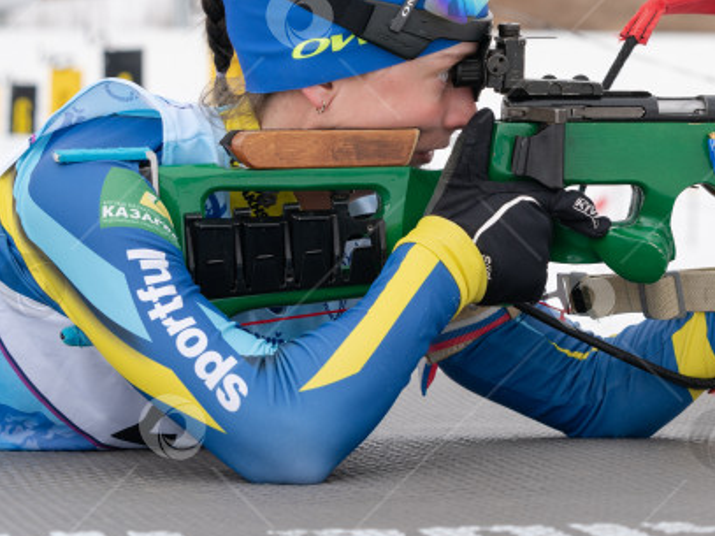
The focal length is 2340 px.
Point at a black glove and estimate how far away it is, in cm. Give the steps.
Position in the image: (508, 217)
Opposite edges: (455, 139), (547, 282)
Size in pixels = √((547 - 455)² + (282 - 139)²) = 170 px
Actual size ≈ 15.1 cm
Depth = focal length × actual size / size in pixels = 2340 × 15.1 / 170 = 207.8 cm
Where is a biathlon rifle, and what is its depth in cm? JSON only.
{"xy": [624, 157], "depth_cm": 213.8}
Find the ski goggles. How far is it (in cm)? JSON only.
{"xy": [394, 23], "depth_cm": 215.2}
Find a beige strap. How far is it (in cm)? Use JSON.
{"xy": [696, 290], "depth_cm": 224.2}
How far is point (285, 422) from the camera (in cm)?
202.2
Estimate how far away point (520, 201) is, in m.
2.09
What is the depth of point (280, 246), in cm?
210.3
